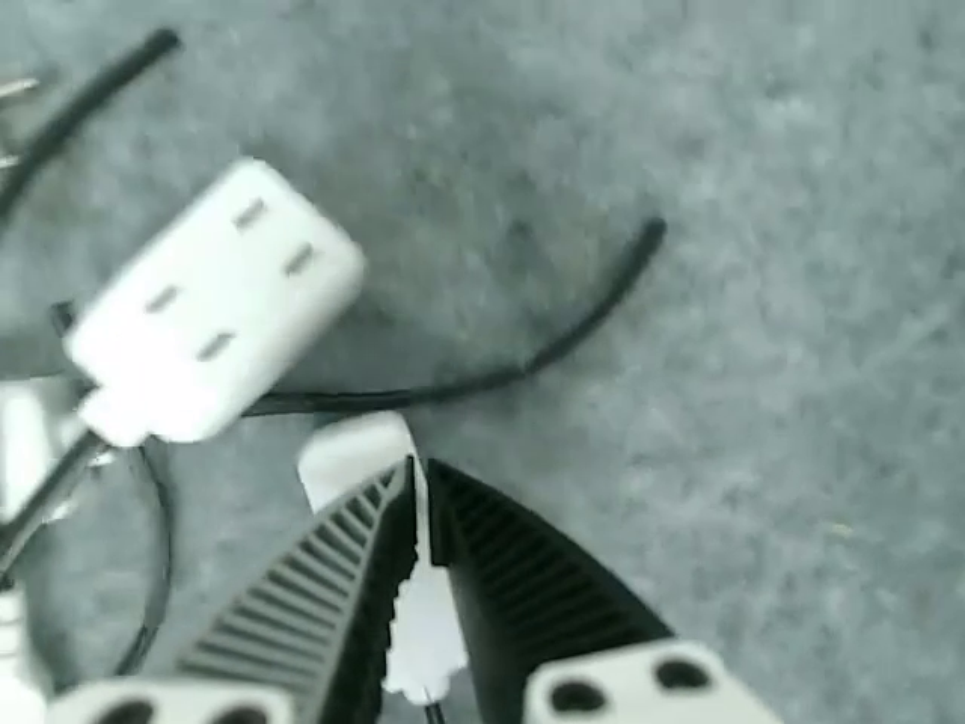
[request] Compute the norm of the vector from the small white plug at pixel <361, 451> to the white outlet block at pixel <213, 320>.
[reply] About 0.036 meters apart.
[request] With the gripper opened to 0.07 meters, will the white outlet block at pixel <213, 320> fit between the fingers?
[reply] Yes.
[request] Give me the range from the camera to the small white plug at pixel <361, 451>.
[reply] Depth: 0.129 meters.
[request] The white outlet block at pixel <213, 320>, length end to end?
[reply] It's about 0.053 meters long.
